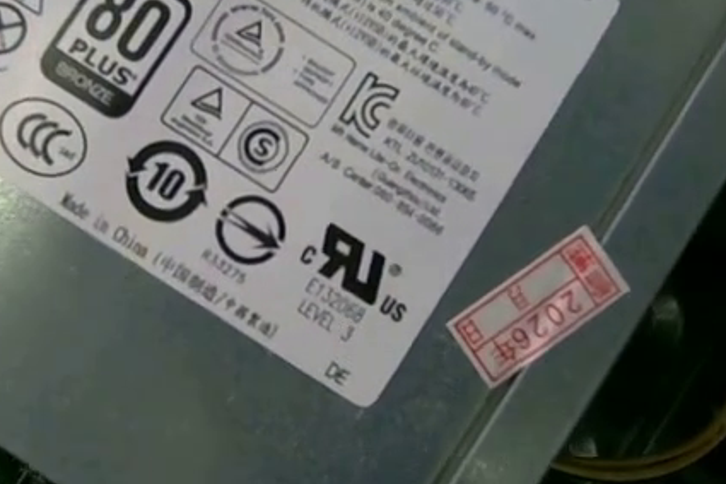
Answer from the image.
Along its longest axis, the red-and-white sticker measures 0.6 inches.
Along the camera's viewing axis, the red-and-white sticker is 2.3 inches out.
